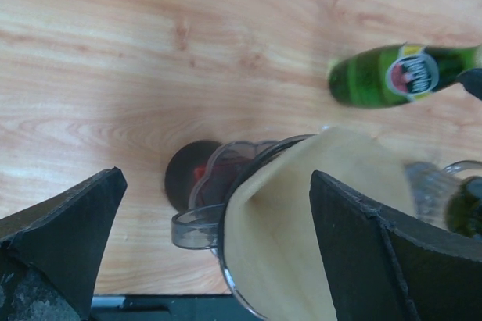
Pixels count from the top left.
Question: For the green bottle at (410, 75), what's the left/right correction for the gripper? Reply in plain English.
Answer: Should be 18.3 cm to the right.

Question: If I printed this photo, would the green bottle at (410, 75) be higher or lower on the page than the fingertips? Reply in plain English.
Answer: The green bottle at (410, 75) is higher in the photo.

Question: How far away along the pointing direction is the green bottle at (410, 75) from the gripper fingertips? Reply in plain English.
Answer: 16.3 cm.

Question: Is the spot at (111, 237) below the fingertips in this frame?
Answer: Yes.

